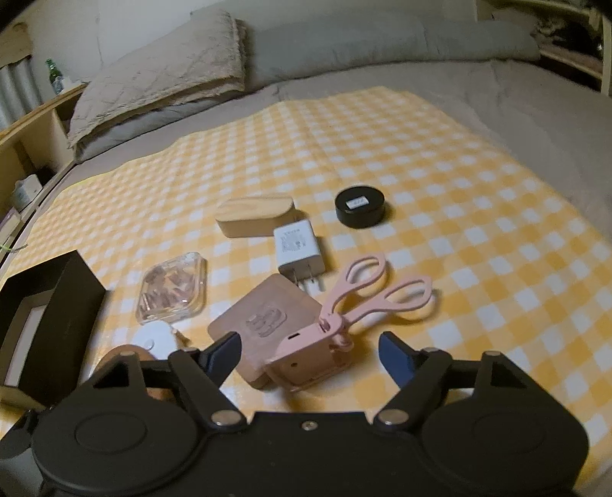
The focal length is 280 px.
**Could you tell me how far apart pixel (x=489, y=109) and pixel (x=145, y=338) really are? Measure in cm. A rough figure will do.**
Around 66 cm, point to point.

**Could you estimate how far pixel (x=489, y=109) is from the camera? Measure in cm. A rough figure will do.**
Roughly 42 cm from the viewpoint.

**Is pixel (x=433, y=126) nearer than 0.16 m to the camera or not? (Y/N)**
N.

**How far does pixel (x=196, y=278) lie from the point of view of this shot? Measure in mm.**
The depth is 251 mm.

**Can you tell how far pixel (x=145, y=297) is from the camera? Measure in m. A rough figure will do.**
0.25 m, roughly.

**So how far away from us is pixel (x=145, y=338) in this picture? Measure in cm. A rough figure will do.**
20 cm from the camera.

